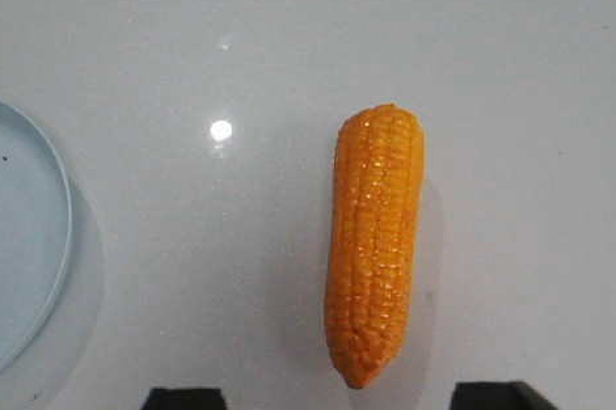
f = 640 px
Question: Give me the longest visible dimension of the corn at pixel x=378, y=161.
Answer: 13.6 centimeters

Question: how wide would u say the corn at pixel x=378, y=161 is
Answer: 3.8 centimeters

